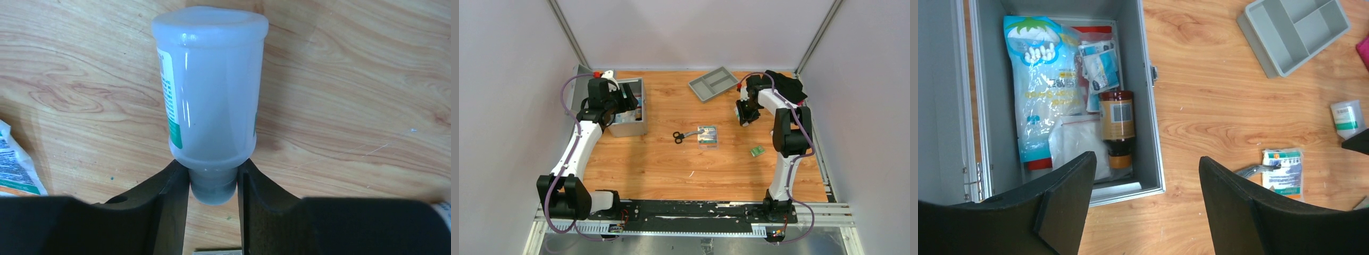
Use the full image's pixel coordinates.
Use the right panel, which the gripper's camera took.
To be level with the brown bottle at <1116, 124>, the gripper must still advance 10 centimetres.
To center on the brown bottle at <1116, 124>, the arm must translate left.
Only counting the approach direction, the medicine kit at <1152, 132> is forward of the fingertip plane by 7 centimetres.
